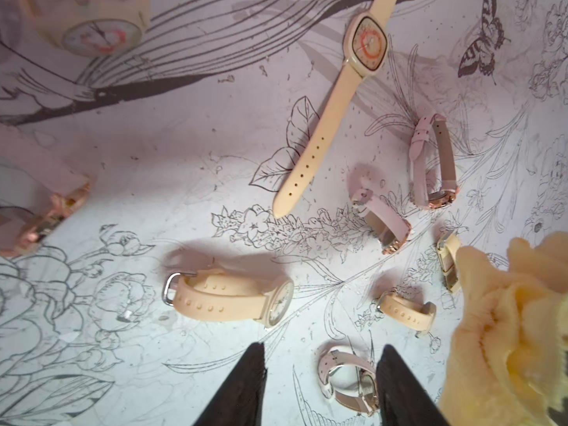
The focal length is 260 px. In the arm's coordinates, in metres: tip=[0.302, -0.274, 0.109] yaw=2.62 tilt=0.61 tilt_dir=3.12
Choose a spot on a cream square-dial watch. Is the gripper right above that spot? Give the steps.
Cream square-dial watch: pixel (360, 41)
Where the gripper would land: (247, 266)
Offset right in the picture ≈ 0.083 m
Offset up in the picture ≈ 0.141 m
Picture right, in the arm's axes = (cos(yaw), sin(yaw)) = (cos(2.62), sin(2.62)) = (-0.867, 0.498)
Picture up, in the arm's axes = (-sin(yaw), cos(yaw)) = (-0.498, -0.867)
Move = offset right × picture right + offset up × picture up = 0.083 × (-0.867, 0.498) + 0.141 × (-0.498, -0.867) = (-0.142, -0.081) m
Goal = tip + move = (0.302, -0.274) + (-0.142, -0.081) = (0.160, -0.355) m
Length of the move = √((-0.142)² + (-0.081)²) = 0.163 m
Lined up (within 0.02 m)? 0.163 ≥ 0.02, so no
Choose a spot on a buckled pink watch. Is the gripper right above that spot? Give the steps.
Buckled pink watch: pixel (346, 383)
Where the gripper would land: (247, 266)
Offset right in the picture ≈ 0.087 m
Offset up in the picture ≈ -0.129 m
Picture right, in the arm's axes = (cos(yaw), sin(yaw)) = (cos(2.62), sin(2.62)) = (-0.867, 0.498)
Picture up, in the arm's axes = (-sin(yaw), cos(yaw)) = (-0.498, -0.867)
Move = offset right × picture right + offset up × picture up = 0.087 × (-0.867, 0.498) + (-0.129) × (-0.498, -0.867) = (-0.011, 0.155) m
Goal = tip + move = (0.302, -0.274) + (-0.011, 0.155) = (0.291, -0.119) m
Length of the move = √((-0.011)² + 0.155²) = 0.155 m
Lined up (within 0.02 m)? 0.155 ≥ 0.02, so no
